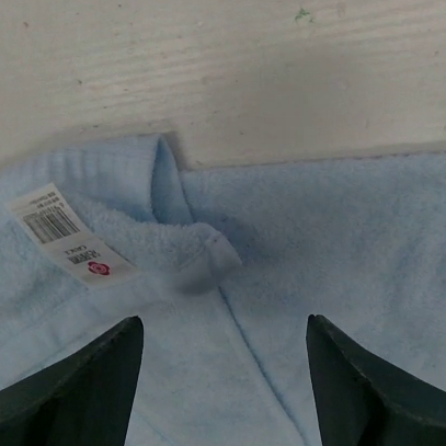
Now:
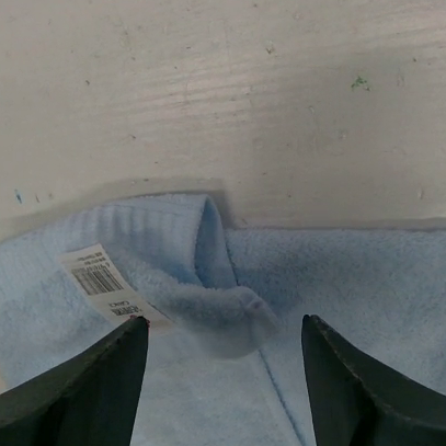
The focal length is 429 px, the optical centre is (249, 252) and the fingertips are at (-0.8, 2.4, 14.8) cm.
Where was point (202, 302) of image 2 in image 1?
[160, 239]
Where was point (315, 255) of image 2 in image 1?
[269, 188]
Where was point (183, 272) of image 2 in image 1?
[140, 212]
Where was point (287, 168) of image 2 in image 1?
[238, 104]
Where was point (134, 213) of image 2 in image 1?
[85, 156]
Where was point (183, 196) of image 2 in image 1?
[135, 138]
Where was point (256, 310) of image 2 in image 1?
[215, 244]
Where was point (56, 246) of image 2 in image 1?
[4, 195]
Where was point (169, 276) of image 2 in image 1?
[126, 216]
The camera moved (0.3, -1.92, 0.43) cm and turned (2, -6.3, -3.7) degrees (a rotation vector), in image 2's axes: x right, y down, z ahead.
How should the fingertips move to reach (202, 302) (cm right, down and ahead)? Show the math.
Same point in image 1: (160, 239)
Lens distortion: small
Without the rotation = (160, 239) rotated by (-2, 6.3, 3.7) degrees = (209, 250)
Disparity in y = 250 - 302 = -52 px
Pixels from centre = 250 - 252 = -2 px
Depth = (focal length * move down - pixels from centre * move ahead) / disparity = (429 * (-1.92) - (-2) * 0.43) / (-52) = (-823.68 - (-0.86)) / (-52) = -822.82 / (-52) = 15.8 cm
Right of the camera = (x - centre x) * depth / focal length = (202 - 249) * 15.8 / 429 = -1.7 cm
Down from the camera = (y - centre y) * depth / focal length = (302 - 252) * 15.8 / 429 = 1.8 cm
Offset = (right, down, depth) - fingertips = (-1.7, 1.8, 15.8) - (-0.8, 2.4, 14.8) = (-0.9, -0.6, 1.0) cm
Is that point where the fingertips would close? maybe
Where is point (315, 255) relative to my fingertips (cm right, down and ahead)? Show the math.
Same point in image 1: (269, 188)
Lens distortion: small
Without the rotation = (269, 188) rotated by (-2, 6.3, 3.7) degrees = (320, 206)
Disparity in y = 206 - 255 = -49 px
Pixels from centre = 206 - 252 = -46 px
Depth = (focal length * move down - pixels from centre * move ahead) / disparity = (429 * (-1.92) - (-46) * 0.43) / (-49) = (-823.68 - (-19.78)) / (-49) = -803.9 / (-49) = 16.4 cm
Right of the camera = (x - centre x) * depth / focal length = (315 - 249) * 16.4 / 429 = 2.5 cm
Down from the camera = (y - centre y) * depth / focal length = (255 - 252) * 16.4 / 429 = 0.1 cm
Offset = (right, down, depth) - fingertips = (2.5, 0.1, 16.4) - (-0.8, 2.4, 14.8) = (3.3, -2.3, 1.6) cm
Is that point where the fingertips would close? no
